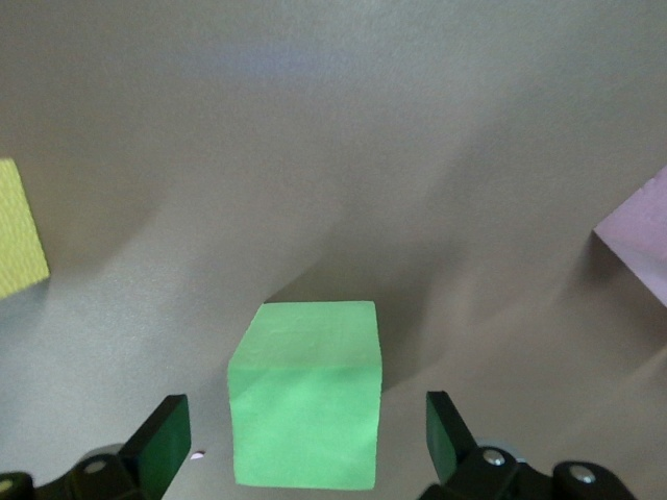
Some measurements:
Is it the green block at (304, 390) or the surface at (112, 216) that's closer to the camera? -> The green block at (304, 390)
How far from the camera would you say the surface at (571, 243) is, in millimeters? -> Roughly 194 mm
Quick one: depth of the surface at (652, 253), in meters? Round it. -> Roughly 0.18 m
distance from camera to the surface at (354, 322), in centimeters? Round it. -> Roughly 18 cm
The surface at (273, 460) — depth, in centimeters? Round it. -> Roughly 15 cm
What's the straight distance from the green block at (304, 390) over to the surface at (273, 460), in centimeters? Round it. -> Roughly 3 cm
